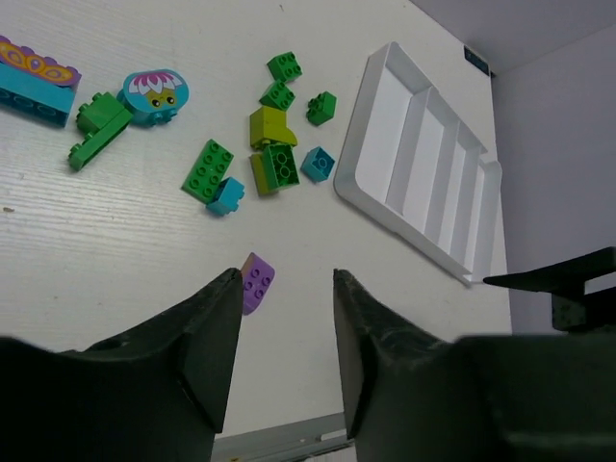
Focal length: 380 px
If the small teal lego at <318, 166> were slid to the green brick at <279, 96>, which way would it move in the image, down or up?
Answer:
Up.
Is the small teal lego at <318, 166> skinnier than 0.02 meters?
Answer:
Nope.
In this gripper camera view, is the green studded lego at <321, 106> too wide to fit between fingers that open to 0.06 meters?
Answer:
Nope.
